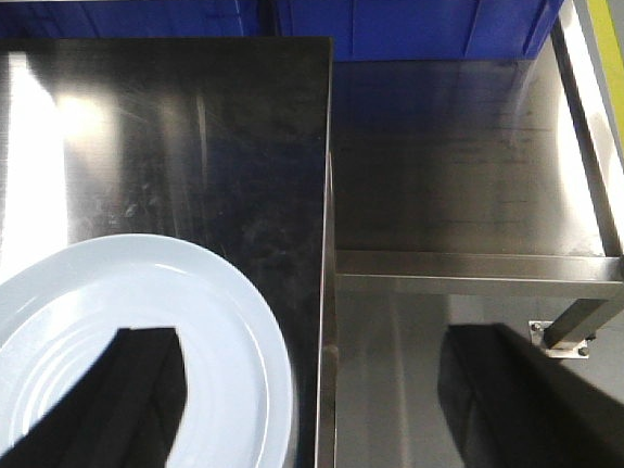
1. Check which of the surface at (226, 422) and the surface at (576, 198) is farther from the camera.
the surface at (576, 198)
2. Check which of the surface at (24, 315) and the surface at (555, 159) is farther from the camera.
the surface at (555, 159)
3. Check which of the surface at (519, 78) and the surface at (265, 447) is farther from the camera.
the surface at (519, 78)
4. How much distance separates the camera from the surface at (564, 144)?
about 844 mm
